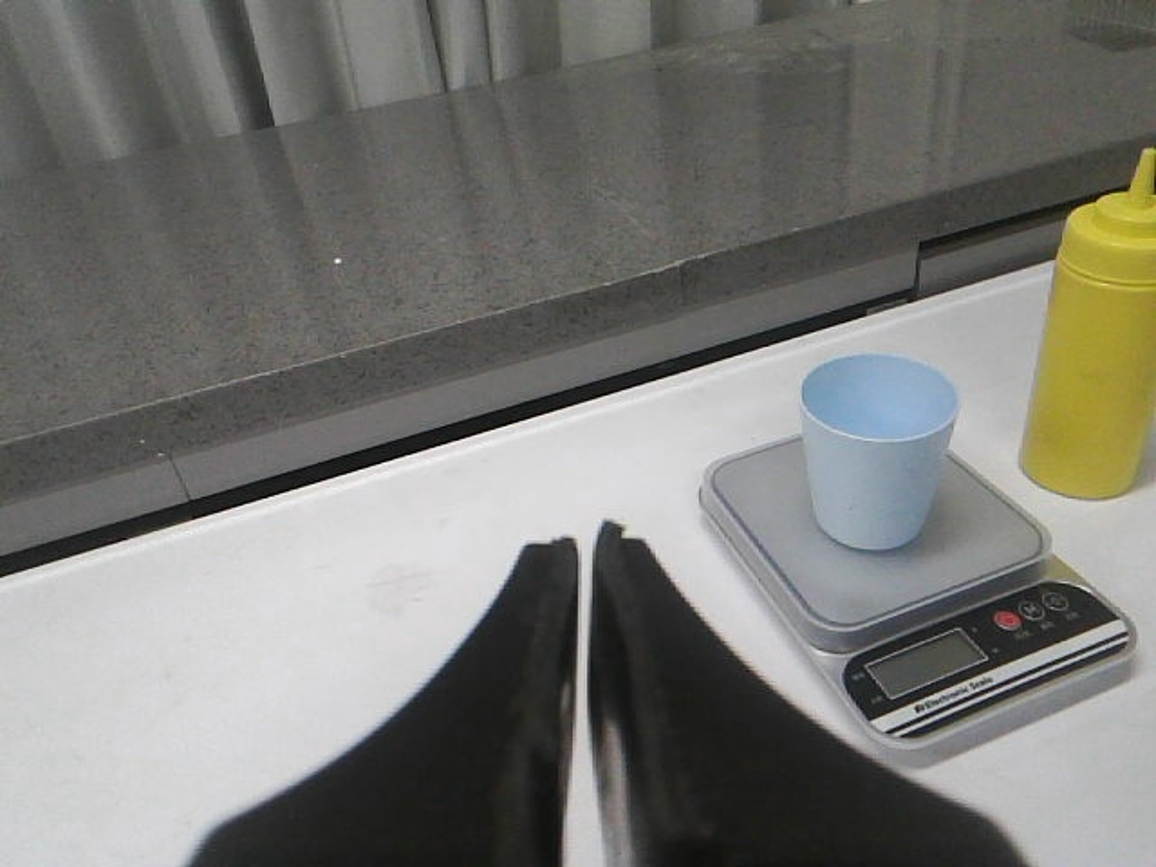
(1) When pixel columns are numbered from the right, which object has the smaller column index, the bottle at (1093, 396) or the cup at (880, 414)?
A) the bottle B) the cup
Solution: A) the bottle
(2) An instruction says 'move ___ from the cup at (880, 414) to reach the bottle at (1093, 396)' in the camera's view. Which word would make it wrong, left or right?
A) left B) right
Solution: A) left
